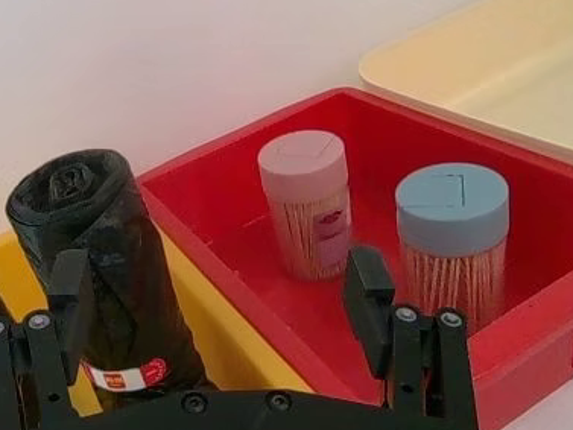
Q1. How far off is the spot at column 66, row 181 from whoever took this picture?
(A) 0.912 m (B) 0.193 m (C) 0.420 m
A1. (B) 0.193 m

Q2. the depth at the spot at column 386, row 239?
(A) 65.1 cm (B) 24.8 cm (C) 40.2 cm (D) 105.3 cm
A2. (C) 40.2 cm

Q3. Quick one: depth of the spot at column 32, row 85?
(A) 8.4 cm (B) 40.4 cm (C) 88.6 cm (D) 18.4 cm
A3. (B) 40.4 cm

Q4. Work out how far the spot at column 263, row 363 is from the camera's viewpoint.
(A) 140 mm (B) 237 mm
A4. (B) 237 mm

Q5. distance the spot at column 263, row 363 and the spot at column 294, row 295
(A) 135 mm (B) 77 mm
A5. (A) 135 mm

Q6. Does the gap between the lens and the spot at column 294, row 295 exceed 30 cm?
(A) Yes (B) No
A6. (A) Yes

